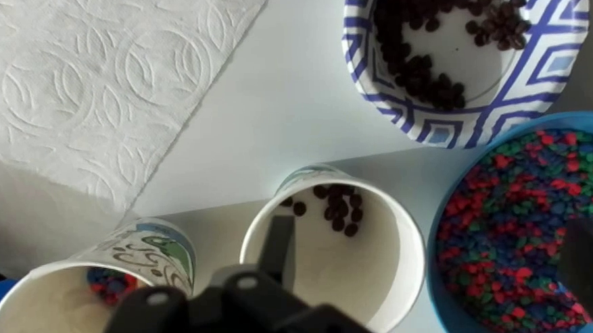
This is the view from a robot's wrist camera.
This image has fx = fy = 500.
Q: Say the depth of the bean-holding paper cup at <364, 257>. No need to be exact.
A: 31 centimetres
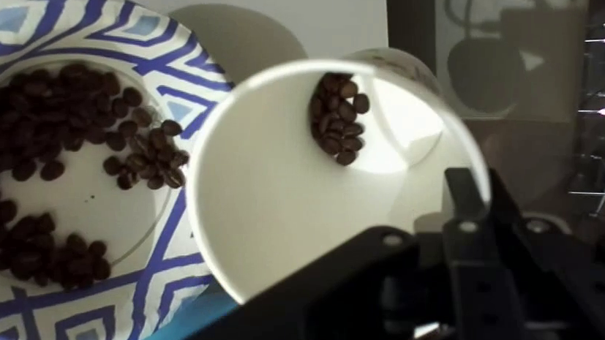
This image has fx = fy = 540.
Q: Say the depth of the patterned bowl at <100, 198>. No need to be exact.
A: 27 centimetres
